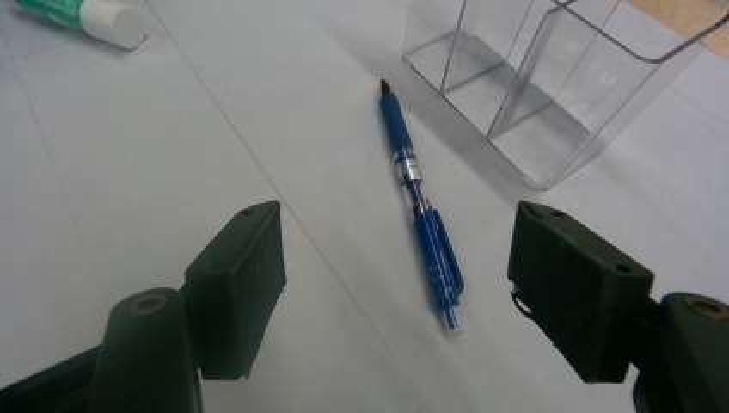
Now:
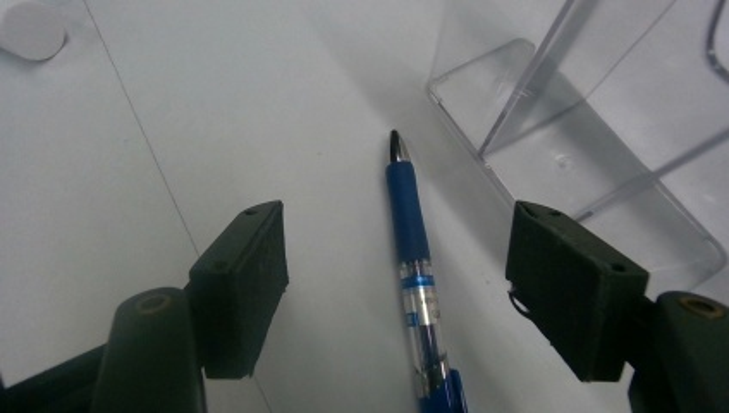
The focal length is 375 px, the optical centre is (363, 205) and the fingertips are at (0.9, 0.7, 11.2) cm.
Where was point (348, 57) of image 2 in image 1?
[347, 43]
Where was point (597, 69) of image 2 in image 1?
[507, 37]
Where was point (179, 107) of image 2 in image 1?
[231, 74]
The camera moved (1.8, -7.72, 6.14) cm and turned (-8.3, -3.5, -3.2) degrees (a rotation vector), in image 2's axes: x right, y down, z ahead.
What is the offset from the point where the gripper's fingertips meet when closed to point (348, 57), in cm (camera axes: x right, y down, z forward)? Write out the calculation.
Match in image 1: (347, 43)
Lens distortion: small
With the camera's turn undone = (347, 43) rotated by (8.3, 3.5, 3.2) degrees = (381, -26)
Parallax in y = -26 - 57 = -83 px
Pixels from centre = -26 - 205 = -231 px
Depth = (focal length * move down - pixels from centre * move ahead) / parallax = (375 * (-7.72) - (-231) * 6.14) / (-83) = (-2895 - (-1418.34)) / (-83) = -1476.66 / (-83) = 17.8 cm
Right of the camera = (x - centre x) * depth / focal length = (348 - 363) * 17.8 / 375 = -0.7 cm
Down from the camera = (y - centre y) * depth / focal length = (57 - 205) * 17.8 / 375 = -7.0 cm
From the fingertips = (right, down, depth) - fingertips = (-0.7, -7.0, 17.8) - (0.9, 0.7, 11.2) = (-1.6, -7.7, 6.6) cm
Between the fingers? no
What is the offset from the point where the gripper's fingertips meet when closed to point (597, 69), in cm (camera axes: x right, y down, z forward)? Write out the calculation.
Match in image 1: (507, 37)
Lens distortion: small
With the camera's turn undone = (507, 37) rotated by (8.3, 3.5, 3.2) degrees = (559, -29)
Parallax in y = -29 - 69 = -98 px
Pixels from centre = -29 - 205 = -234 px
Depth = (focal length * move down - pixels from centre * move ahead) / parallax = (375 * (-7.72) - (-234) * 6.14) / (-98) = (-2895 - (-1436.76)) / (-98) = -1458.24 / (-98) = 14.9 cm
Right of the camera = (x - centre x) * depth / focal length = (597 - 363) * 14.9 / 375 = 9.3 cm
Down from the camera = (y - centre y) * depth / focal length = (69 - 205) * 14.9 / 375 = -5.4 cm
From the fingertips = (right, down, depth) - fingertips = (9.3, -5.4, 14.9) - (0.9, 0.7, 11.2) = (8.4, -6.1, 3.7) cm
Between the fingers? no
